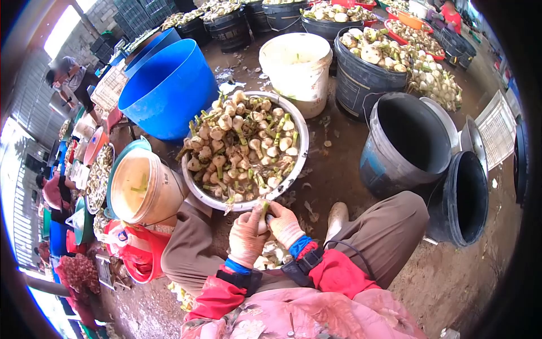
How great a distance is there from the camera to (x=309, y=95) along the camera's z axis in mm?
712

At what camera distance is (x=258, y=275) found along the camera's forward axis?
352 mm

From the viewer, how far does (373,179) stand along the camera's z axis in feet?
1.853

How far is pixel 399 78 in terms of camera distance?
0.444 m

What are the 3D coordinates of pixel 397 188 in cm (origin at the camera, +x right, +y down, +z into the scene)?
(47.6, 8.3, 47.6)

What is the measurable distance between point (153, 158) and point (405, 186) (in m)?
0.879

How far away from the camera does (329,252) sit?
1.095 feet

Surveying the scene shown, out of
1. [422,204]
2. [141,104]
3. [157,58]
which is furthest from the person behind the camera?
[157,58]

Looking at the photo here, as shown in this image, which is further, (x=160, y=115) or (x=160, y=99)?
(x=160, y=115)

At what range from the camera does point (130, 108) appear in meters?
0.623

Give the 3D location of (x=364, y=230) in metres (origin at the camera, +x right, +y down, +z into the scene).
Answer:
(0.215, 0.140, 0.306)

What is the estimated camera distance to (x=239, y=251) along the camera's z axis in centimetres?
35.1

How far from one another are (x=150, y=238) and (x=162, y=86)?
638mm

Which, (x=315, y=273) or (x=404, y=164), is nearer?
(x=315, y=273)

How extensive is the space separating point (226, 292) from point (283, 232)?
0.185m

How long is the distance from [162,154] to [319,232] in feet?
3.696

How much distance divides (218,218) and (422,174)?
2.559ft

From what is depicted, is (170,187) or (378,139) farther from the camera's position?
(170,187)

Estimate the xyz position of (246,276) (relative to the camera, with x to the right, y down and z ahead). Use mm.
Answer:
(-40, 254, 333)

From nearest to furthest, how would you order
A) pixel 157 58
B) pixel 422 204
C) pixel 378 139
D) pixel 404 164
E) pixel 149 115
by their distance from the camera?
pixel 422 204, pixel 404 164, pixel 378 139, pixel 149 115, pixel 157 58

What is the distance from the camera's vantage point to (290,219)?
14.76 inches

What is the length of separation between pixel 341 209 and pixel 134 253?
0.823 metres

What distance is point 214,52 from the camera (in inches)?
55.01
